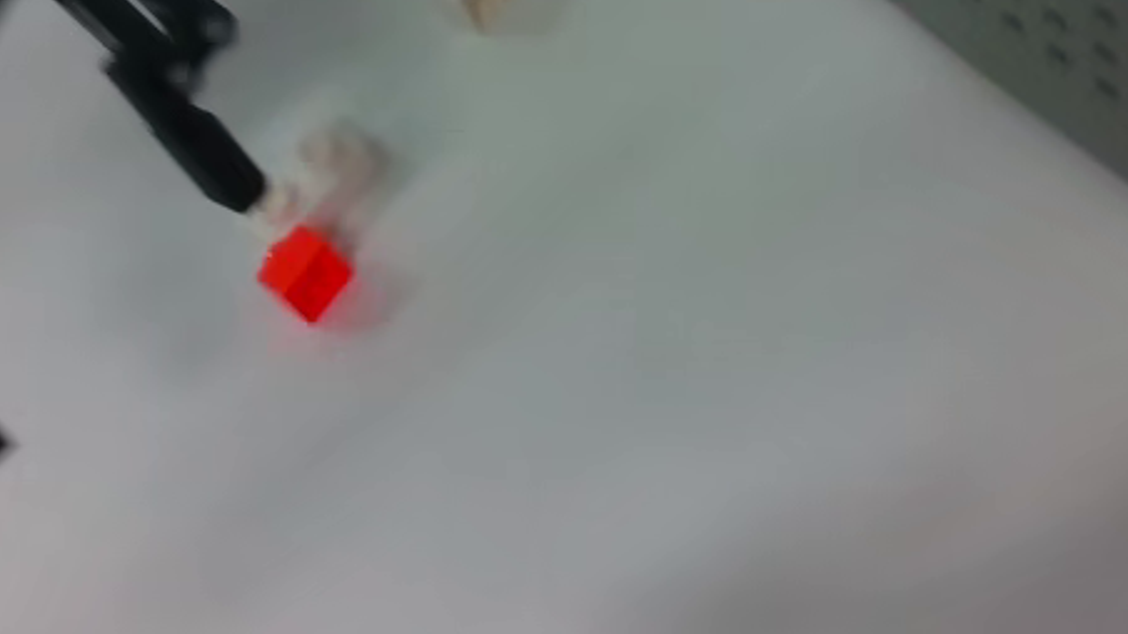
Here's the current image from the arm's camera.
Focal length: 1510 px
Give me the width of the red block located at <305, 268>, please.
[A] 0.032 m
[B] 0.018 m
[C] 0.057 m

[B]

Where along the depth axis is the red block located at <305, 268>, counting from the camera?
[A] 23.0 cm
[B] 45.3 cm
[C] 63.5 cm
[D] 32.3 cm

[D]

